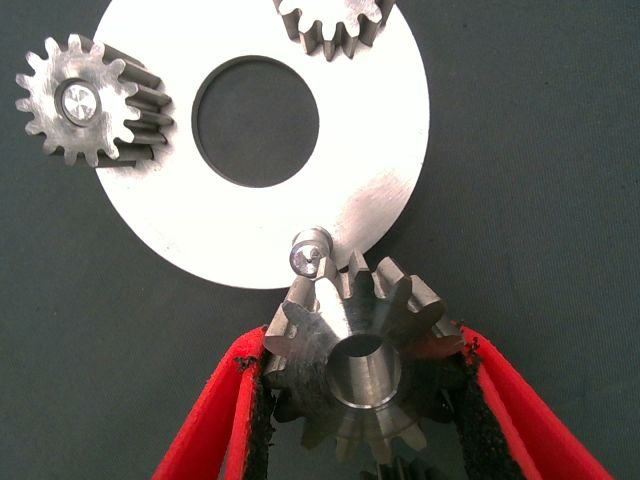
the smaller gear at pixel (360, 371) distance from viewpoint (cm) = 8.4
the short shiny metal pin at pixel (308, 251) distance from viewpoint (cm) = 13.5
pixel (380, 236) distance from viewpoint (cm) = 16.0
